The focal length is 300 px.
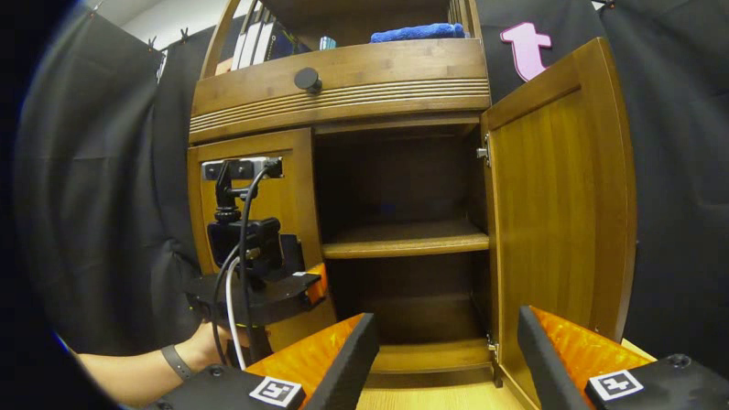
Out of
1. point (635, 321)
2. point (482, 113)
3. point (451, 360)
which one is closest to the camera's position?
point (482, 113)

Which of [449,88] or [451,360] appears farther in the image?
[451,360]

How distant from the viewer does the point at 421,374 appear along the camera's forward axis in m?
0.580

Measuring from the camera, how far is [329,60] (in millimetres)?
459

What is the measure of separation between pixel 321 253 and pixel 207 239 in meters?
0.246

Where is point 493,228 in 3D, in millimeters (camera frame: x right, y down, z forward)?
(198, 44, 425)

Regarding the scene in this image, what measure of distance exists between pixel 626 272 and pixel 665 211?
36.14 inches

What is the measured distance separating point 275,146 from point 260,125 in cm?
5.5

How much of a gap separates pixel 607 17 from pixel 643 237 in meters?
1.073

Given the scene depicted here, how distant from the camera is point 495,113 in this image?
1.170ft

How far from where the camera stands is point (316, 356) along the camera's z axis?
11.1 cm

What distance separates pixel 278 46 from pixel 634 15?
1.321m

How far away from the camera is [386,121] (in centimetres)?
45.2

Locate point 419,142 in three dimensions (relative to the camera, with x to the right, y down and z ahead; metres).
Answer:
(0.151, -0.200, 0.796)

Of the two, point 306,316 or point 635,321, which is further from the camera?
point 635,321

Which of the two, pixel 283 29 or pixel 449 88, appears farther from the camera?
pixel 283 29

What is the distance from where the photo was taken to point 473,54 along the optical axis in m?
0.411

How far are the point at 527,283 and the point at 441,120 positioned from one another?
30.6 cm

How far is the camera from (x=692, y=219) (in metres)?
0.482

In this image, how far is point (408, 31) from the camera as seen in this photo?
0.460 meters

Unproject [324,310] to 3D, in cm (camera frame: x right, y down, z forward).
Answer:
(-8.0, 21.0, 49.1)

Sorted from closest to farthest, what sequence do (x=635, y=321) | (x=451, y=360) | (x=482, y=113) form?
(x=482, y=113) < (x=451, y=360) < (x=635, y=321)

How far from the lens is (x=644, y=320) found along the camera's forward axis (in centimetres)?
61.9
